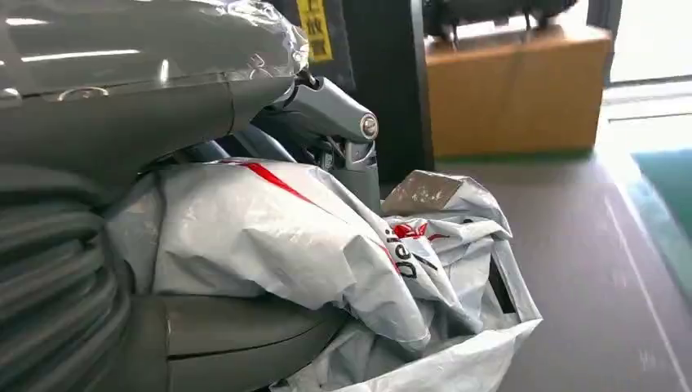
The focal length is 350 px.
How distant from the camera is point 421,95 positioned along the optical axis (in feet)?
0.858

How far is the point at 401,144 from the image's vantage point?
0.283 metres

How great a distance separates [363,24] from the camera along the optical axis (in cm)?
25.6

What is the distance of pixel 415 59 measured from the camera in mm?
250

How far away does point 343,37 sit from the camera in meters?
0.266

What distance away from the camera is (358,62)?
0.271 metres
